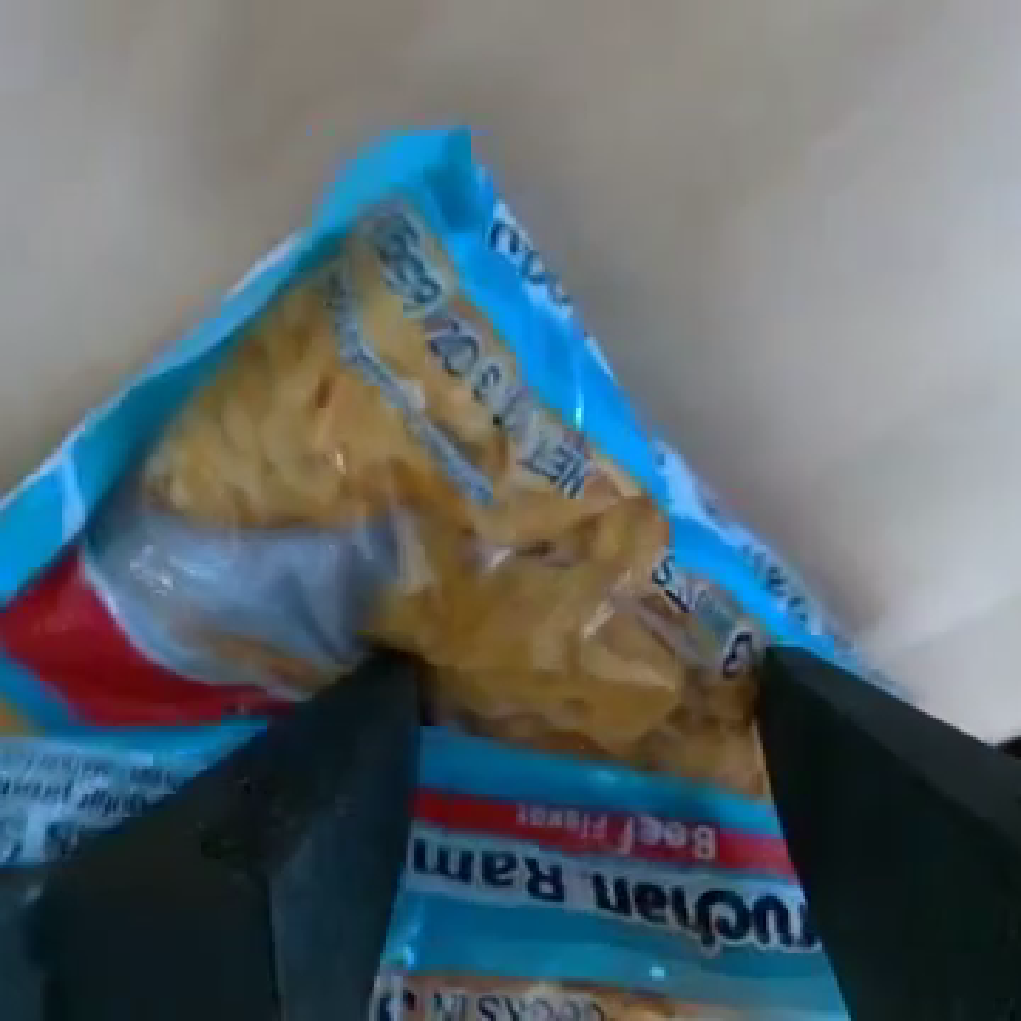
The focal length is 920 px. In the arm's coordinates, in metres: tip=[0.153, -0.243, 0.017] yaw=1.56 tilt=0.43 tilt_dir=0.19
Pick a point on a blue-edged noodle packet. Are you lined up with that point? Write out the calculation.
Blue-edged noodle packet: pixel (355, 571)
Spot straight below the gripper: (586, 680)
Gap right in the image ≈ -0.025 m
Gap up in the image ≈ 0.013 m
Image right, in the arm's axes = (cos(yaw), sin(yaw)) = (cos(1.56), sin(1.56)) = (0.011, 1.000)
Image up, in the arm's axes = (-sin(yaw), cos(yaw)) = (-1.000, 0.011)
Move = gap right × image right + gap up × image up = -0.025 × (0.011, 1.000) + 0.013 × (-1.000, 0.011) = (-0.013, -0.025) m
Target = tip + move = (0.153, -0.243) + (-0.013, -0.025) = (0.140, -0.268) m
Length of the move = √((-0.013)² + (-0.025)²) = 0.028 m
Lined up (within 0.02 m)? 0.028 ≥ 0.02, so no
